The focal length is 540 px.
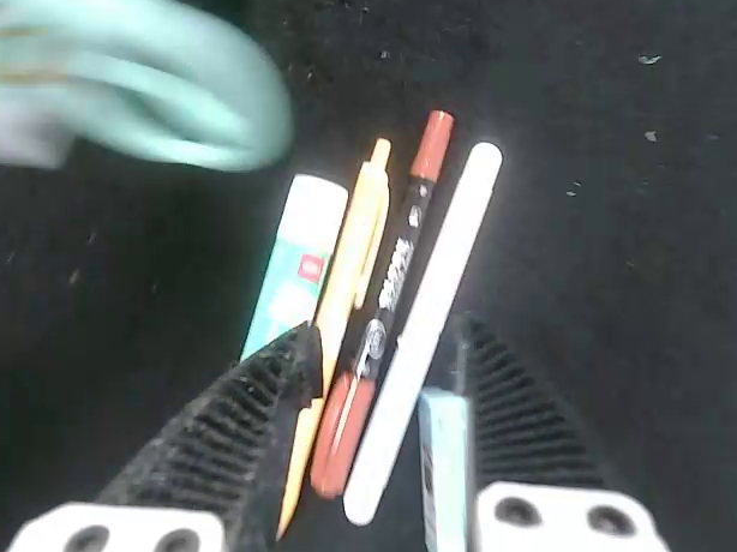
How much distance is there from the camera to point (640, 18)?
20.8cm

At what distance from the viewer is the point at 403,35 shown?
197 mm

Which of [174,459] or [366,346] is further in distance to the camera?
[366,346]

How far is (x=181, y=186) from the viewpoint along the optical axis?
0.617ft

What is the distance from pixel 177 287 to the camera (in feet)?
0.617

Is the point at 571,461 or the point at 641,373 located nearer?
the point at 571,461

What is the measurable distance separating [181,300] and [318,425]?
63mm

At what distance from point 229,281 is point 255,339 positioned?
27 millimetres

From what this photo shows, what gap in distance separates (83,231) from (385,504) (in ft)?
0.461

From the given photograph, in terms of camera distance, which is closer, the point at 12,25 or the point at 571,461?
the point at 571,461

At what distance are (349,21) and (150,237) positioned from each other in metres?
0.103

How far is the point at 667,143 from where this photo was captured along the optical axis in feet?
0.690

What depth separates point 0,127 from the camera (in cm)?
17.9

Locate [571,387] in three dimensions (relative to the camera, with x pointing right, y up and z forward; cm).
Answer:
(7.8, -4.3, 20.6)

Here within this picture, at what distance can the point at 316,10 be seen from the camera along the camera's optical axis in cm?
19.3

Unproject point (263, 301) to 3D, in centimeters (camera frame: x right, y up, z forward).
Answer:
(-3.4, -0.8, 17.6)

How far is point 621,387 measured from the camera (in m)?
0.208

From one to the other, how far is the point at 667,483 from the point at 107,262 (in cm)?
22.5

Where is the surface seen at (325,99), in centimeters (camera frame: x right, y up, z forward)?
(-1.5, 6.3, 19.4)

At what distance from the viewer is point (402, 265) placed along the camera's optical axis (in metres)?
0.191

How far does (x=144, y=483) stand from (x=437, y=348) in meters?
0.122
